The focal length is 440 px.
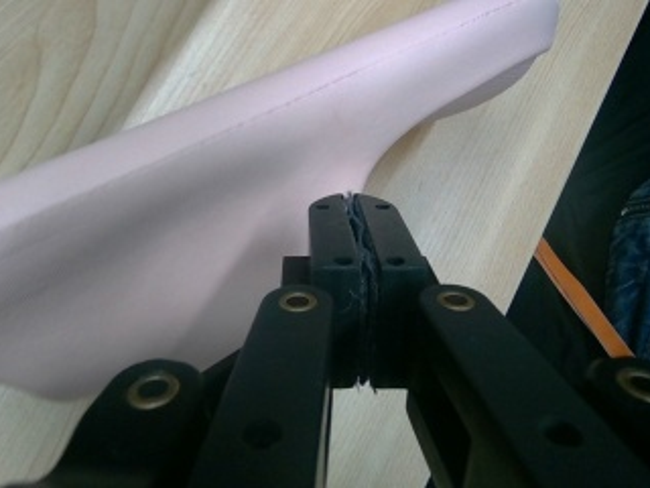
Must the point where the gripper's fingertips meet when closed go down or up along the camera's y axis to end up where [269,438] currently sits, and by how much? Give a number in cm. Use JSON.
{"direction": "down", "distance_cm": 2.8}

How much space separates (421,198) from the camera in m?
0.22

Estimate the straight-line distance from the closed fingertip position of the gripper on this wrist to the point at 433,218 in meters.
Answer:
0.12

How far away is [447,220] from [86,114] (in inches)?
6.93

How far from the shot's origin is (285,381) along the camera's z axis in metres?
0.06

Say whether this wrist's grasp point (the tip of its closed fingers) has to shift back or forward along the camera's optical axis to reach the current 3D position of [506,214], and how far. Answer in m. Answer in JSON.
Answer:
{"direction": "forward", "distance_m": 0.119}

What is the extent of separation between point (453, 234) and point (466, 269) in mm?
18

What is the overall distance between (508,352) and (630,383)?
0.02 metres

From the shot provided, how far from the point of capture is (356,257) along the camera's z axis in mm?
90

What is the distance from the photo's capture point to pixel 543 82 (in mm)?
244

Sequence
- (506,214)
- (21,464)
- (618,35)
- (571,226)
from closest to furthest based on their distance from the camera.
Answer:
(21,464)
(506,214)
(618,35)
(571,226)

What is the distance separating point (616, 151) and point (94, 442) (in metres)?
0.41

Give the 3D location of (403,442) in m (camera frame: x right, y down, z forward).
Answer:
(0.035, 0.089, 0.198)

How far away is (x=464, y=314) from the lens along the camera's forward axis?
74 millimetres

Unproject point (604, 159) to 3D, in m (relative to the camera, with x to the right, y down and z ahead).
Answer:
(0.222, -0.067, 0.351)

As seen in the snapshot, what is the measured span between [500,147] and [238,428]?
0.22m

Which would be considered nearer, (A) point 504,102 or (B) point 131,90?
(B) point 131,90

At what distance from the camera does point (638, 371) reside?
0.205ft

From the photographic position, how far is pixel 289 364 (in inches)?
2.52

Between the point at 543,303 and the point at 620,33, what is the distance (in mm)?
193

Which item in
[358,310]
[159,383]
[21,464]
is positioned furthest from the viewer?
[21,464]

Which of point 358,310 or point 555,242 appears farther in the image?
point 555,242

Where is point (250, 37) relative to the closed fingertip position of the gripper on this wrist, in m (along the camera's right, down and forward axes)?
(-0.040, -0.097, 0.108)

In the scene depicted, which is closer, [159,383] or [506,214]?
[159,383]

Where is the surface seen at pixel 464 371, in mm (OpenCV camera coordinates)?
(19, 18, 61)

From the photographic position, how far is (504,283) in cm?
22.0

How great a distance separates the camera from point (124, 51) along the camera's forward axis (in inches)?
8.00
